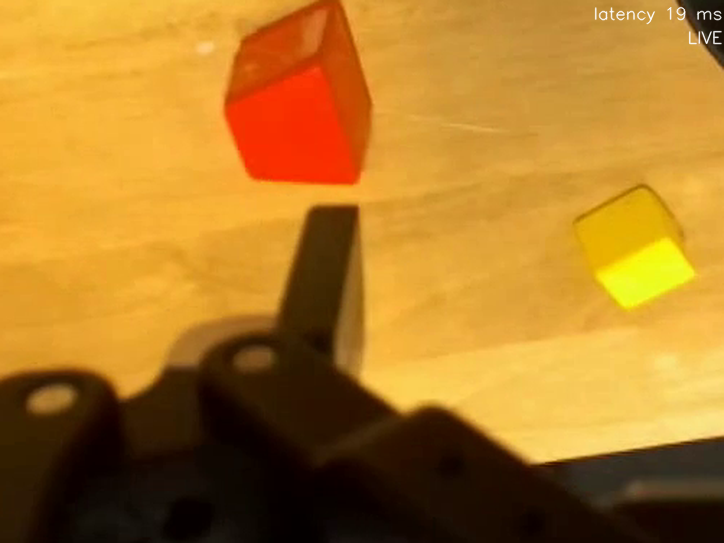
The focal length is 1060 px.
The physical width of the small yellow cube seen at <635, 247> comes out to 3.1cm.
